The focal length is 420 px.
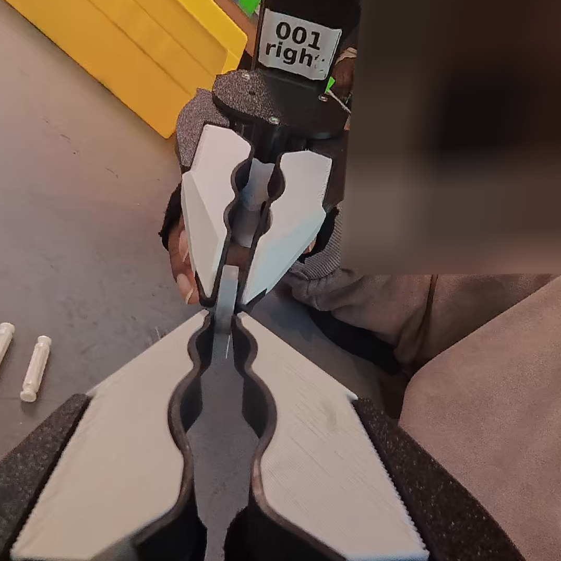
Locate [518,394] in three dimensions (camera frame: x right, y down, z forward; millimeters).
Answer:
(169, 85, 315)

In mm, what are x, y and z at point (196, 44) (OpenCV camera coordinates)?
(-79, -203, 414)

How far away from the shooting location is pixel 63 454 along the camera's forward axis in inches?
2.82

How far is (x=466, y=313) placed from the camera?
422 mm

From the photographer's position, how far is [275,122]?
0.749 feet

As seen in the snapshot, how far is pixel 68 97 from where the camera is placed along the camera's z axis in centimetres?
36.9

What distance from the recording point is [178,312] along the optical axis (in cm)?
27.2

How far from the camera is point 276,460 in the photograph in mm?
76

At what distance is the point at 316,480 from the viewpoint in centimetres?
7.2

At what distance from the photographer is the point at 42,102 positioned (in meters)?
0.331

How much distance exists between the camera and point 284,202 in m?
0.193

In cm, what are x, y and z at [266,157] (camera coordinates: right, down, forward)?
(-1.0, -6.2, 24.0)
